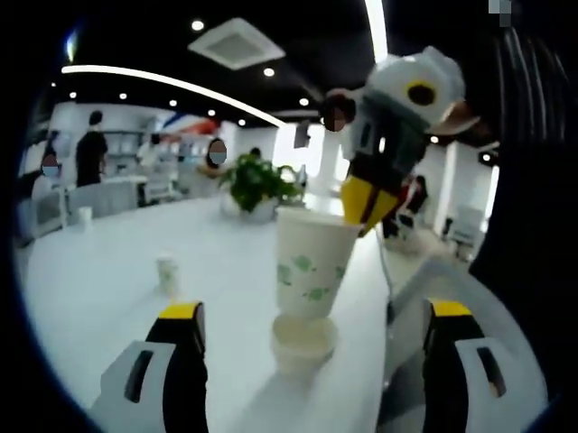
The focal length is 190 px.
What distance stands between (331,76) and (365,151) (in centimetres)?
365.1

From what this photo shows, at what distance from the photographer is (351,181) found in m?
0.154

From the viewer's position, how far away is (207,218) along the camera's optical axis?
0.806m

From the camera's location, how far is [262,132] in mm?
5445

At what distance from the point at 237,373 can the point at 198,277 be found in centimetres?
26.3

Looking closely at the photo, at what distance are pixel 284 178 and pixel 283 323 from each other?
73.2cm

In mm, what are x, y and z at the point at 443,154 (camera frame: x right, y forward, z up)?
(3757, 4167, 1888)

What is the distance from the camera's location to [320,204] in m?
1.520

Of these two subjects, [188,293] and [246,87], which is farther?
[246,87]

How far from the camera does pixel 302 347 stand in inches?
5.93

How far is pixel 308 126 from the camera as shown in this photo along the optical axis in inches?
81.96

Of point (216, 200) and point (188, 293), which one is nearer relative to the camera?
point (188, 293)

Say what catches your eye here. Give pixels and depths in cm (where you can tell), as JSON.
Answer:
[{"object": "white table", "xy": [108, 298]}, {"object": "potted plant", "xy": [256, 180], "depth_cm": 74.6}]

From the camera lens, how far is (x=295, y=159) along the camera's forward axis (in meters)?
5.310

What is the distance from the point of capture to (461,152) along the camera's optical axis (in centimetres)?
347.8

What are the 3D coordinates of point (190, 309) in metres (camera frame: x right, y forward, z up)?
(-0.066, 0.084, -0.049)

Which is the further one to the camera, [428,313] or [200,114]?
[200,114]

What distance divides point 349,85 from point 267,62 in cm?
160.6
